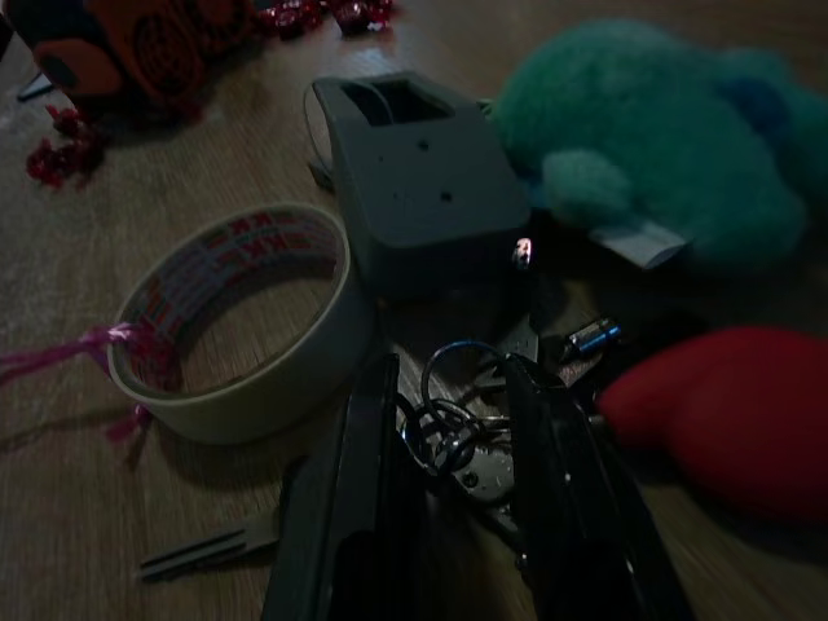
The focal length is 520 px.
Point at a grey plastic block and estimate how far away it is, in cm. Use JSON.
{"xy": [415, 175], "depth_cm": 14.5}
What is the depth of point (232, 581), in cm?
12.6
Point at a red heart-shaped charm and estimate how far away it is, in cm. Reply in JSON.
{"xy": [732, 415], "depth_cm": 9.8}
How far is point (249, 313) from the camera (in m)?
0.19
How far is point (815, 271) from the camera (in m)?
0.13
